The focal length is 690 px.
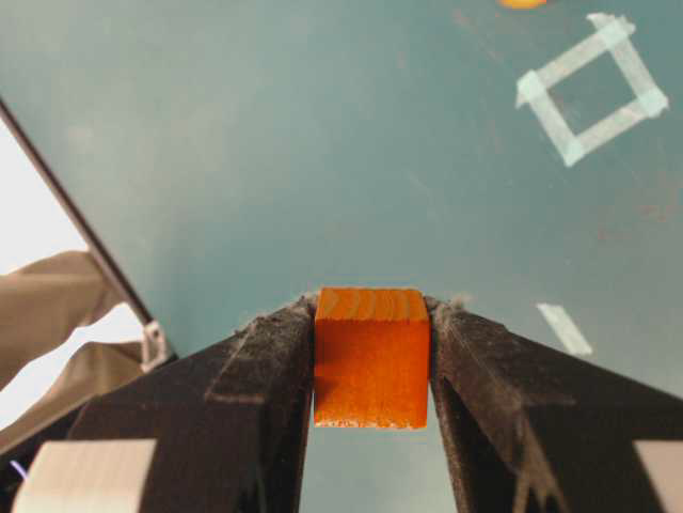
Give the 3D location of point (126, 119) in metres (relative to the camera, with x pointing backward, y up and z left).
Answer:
(-0.473, 0.102, 0.143)

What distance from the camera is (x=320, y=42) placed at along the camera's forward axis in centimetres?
43.7

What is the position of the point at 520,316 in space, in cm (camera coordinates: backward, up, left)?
(-45.9, -3.2, -12.1)

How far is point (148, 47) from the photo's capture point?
45.6cm

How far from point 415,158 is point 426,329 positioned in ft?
1.07

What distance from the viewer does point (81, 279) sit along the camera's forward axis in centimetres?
50.6

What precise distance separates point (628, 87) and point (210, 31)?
10.25 inches

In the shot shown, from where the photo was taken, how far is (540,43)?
1.356ft

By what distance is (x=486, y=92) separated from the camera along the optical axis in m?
0.43

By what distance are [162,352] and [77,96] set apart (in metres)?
0.19

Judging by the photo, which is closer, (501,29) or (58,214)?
(501,29)

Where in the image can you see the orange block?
[372,358]

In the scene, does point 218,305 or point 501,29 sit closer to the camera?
point 501,29

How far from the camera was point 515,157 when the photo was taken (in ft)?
1.42

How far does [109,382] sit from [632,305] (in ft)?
1.20

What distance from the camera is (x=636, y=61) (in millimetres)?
406

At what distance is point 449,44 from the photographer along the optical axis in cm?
42.3
